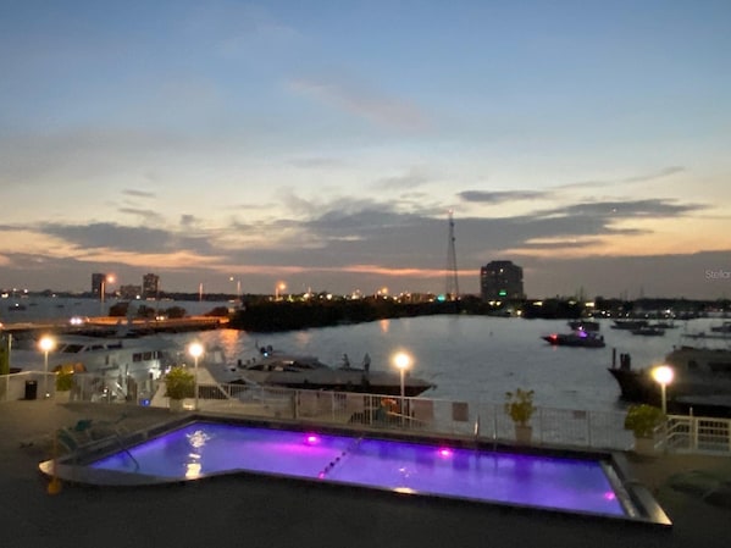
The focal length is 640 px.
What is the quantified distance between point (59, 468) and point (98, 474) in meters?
0.63

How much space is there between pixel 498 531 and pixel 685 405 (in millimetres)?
36828

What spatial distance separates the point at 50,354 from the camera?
31.3 metres

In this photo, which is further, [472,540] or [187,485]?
[187,485]

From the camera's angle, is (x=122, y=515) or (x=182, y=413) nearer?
(x=122, y=515)

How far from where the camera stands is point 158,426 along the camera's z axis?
40.9ft

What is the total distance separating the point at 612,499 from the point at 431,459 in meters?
3.37

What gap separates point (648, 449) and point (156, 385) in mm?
20373

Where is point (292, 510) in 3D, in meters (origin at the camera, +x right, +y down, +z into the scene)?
(-0.89, 2.87, 7.72)

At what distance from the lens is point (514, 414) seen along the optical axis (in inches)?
469

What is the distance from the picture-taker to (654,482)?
9.20 metres

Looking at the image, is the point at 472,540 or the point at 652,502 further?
the point at 652,502

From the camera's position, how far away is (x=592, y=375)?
59.7 meters

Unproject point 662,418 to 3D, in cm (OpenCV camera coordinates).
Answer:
(510, 248, 1099)

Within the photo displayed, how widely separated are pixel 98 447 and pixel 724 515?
9170 mm

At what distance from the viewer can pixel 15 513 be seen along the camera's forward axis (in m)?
7.44

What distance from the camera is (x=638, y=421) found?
10.9m

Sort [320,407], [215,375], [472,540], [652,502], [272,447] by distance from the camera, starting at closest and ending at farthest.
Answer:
[472,540] → [652,502] → [272,447] → [320,407] → [215,375]

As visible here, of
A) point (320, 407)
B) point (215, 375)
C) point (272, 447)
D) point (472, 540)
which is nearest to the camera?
point (472, 540)

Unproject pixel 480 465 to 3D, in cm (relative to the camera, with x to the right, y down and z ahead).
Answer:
(198, 332, 1105)

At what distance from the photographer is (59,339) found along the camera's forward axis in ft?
112

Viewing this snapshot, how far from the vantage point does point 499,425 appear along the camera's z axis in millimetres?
24737

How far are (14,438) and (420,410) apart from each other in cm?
1120
